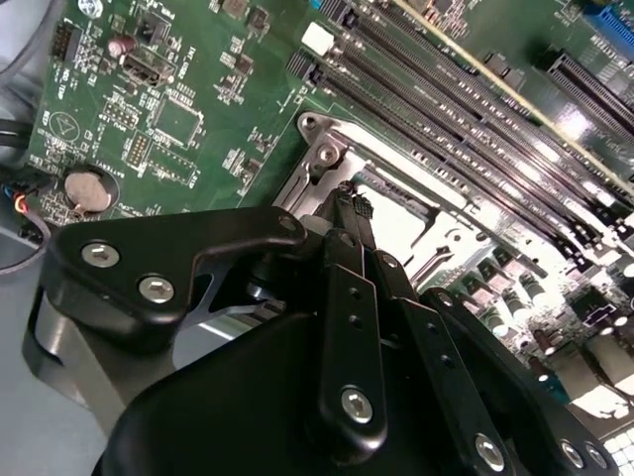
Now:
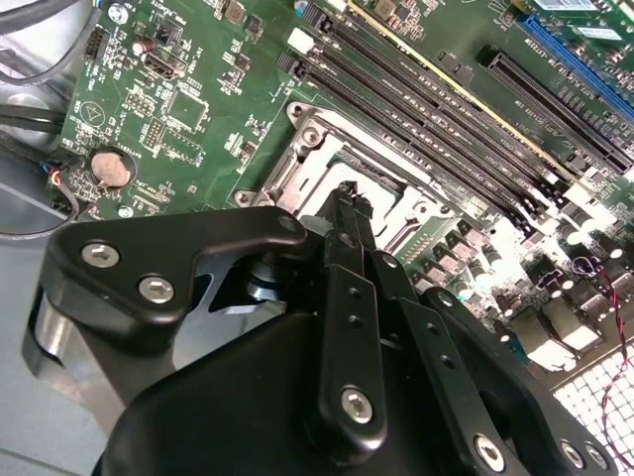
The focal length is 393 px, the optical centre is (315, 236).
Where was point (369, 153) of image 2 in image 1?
[395, 173]
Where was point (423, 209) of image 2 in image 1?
[457, 237]
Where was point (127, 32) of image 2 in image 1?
[102, 28]
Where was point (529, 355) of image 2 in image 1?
[574, 401]
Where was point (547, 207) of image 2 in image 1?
[602, 235]
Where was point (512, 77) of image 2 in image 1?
[576, 84]
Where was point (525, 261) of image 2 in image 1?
[570, 293]
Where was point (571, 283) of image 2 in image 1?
[624, 319]
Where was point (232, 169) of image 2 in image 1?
[232, 190]
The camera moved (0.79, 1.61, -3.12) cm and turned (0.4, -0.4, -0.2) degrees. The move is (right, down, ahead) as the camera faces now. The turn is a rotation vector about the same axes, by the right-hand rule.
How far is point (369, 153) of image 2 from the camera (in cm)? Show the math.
In image 1: (395, 173)
Lens distortion: small
With the camera's turn undone = (395, 173) rotated by (-0.4, 0.4, 0.2) degrees = (398, 176)
Parallax in x = 398 − 369 = 29 px
Pixels from centre = 398 − 315 = 83 px
Depth = (focal length × move right − pixels from centre × move ahead) / parallax = (393 × 0.79 − 83 × (-3.12)) / 29 = (310.47 − (-258.96)) / 29 = 569.43 / 29 = 19.6 cm
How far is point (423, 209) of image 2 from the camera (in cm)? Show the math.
In image 1: (457, 237)
Lens distortion: small
With the camera's turn undone = (457, 237) rotated by (-0.4, 0.4, 0.2) degrees = (460, 240)
Parallax in x = 460 − 423 = 37 px
Pixels from centre = 460 − 315 = 145 px
Depth = (focal length × move right − pixels from centre × move ahead) / parallax = (393 × 0.79 − 145 × (-3.12)) / 37 = (310.47 − (-452.4)) / 37 = 762.87 / 37 = 20.6 cm
